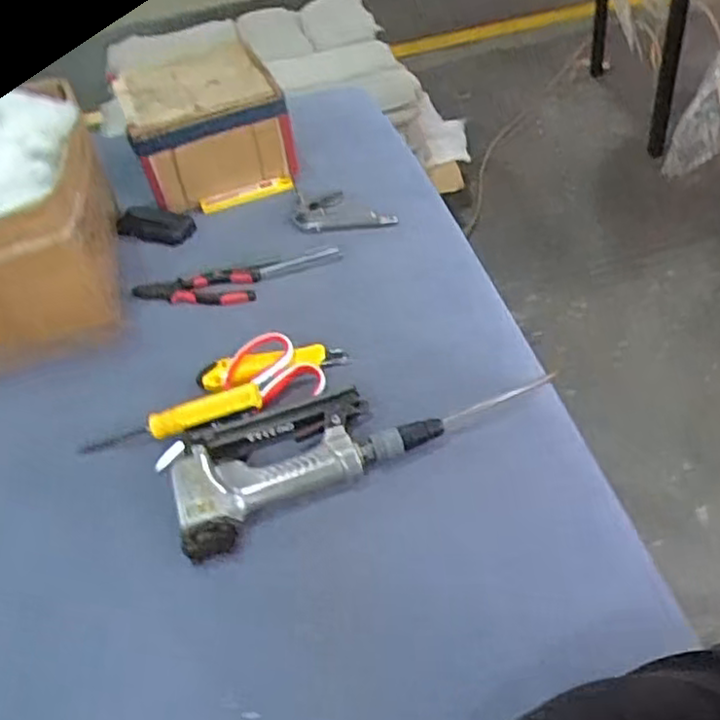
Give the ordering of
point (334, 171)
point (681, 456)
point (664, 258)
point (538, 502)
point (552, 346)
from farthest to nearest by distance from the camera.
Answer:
point (664, 258), point (552, 346), point (681, 456), point (334, 171), point (538, 502)

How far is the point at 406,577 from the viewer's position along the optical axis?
0.603m

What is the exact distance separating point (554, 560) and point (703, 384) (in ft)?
4.199

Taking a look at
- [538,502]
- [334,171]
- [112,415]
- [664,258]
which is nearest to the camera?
[538,502]

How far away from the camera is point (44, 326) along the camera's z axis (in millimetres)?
827

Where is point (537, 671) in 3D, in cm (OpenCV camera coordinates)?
(13.4, 23.5, 54.6)

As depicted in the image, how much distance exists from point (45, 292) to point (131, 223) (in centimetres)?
22.9

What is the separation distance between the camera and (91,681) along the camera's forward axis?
1.843ft

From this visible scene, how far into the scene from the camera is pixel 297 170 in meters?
1.067

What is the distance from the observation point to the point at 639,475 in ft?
4.938

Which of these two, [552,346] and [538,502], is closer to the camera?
[538,502]

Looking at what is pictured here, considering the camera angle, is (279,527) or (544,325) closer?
(279,527)

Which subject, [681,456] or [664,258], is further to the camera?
[664,258]

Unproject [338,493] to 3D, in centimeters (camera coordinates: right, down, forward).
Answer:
(-2.0, 12.3, 66.5)

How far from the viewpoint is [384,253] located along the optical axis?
36.76 inches

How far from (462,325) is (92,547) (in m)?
0.462

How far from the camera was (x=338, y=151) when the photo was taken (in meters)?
1.044

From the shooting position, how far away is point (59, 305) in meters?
0.812

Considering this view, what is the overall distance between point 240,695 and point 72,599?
0.566 ft

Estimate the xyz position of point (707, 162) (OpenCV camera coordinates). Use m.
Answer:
(0.929, -0.529, 1.939)

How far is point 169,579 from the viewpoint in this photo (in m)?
0.618

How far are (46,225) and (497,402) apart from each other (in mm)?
490

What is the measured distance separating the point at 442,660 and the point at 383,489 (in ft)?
0.528
